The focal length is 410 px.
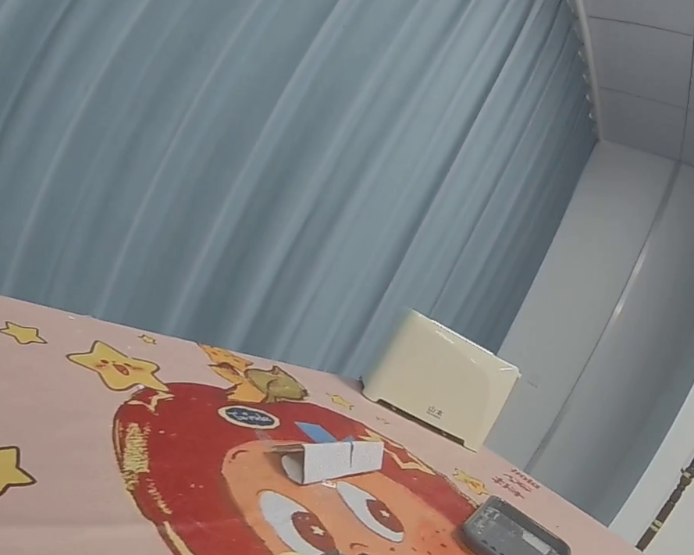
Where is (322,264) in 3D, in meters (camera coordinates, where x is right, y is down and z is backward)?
(-0.078, -0.044, -1.311)

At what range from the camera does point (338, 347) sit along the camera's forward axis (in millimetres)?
1511

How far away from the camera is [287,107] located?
1028mm

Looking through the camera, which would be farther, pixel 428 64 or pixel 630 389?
pixel 630 389

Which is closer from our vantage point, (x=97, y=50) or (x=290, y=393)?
(x=290, y=393)

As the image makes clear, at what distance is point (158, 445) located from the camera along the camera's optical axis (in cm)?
22.0

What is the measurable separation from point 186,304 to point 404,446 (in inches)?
28.24

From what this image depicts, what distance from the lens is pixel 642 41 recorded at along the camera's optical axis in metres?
1.89

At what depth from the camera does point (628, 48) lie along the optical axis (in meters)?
2.00

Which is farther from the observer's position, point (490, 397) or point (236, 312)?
point (236, 312)

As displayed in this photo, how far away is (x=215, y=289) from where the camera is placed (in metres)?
1.09

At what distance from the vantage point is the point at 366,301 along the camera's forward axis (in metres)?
1.53

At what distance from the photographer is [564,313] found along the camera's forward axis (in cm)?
269.4

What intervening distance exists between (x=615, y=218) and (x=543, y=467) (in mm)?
1868

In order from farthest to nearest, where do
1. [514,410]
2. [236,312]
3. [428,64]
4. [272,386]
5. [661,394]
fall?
[514,410], [661,394], [428,64], [236,312], [272,386]

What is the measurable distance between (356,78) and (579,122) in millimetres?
2179

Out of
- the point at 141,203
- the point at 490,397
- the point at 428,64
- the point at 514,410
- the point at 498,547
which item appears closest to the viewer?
the point at 498,547

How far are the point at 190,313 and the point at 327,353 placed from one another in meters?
0.59

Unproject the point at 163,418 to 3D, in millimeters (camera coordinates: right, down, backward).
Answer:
(-129, 95, -255)

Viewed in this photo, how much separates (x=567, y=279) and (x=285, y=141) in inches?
95.56

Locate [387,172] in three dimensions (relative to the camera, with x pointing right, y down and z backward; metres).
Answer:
(0.136, -0.359, -1.379)

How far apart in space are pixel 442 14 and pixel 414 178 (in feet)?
1.94

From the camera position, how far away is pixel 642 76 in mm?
2118
